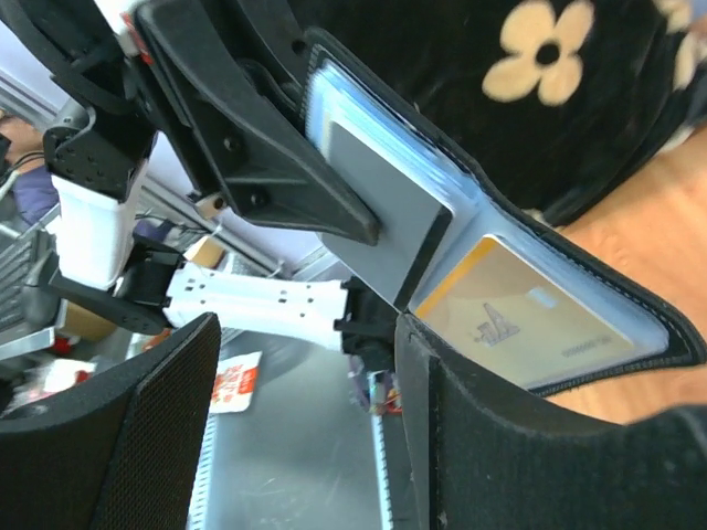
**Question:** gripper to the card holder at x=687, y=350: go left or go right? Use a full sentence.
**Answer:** To center on the card holder at x=687, y=350, the arm must translate right.

